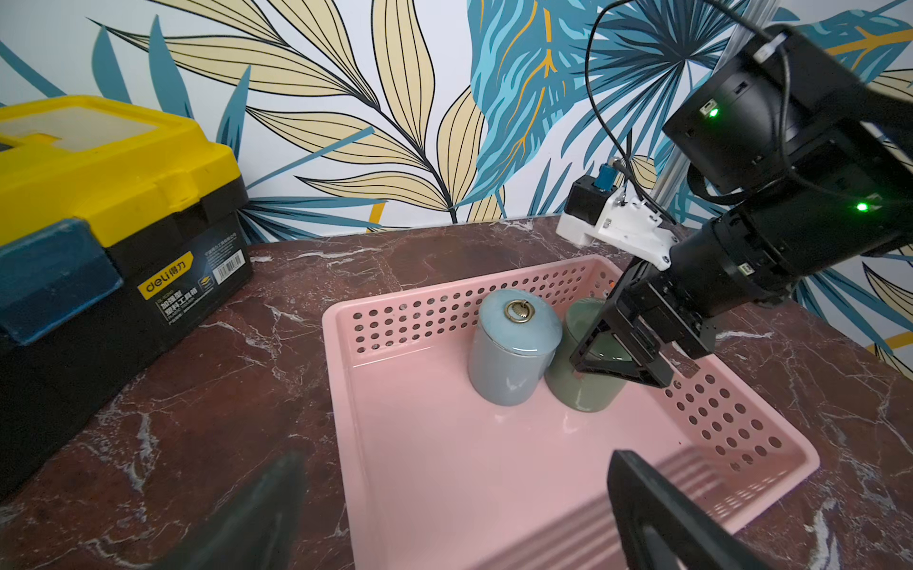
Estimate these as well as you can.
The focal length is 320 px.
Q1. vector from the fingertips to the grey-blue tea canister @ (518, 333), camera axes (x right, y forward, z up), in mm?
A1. (55, 186, 9)

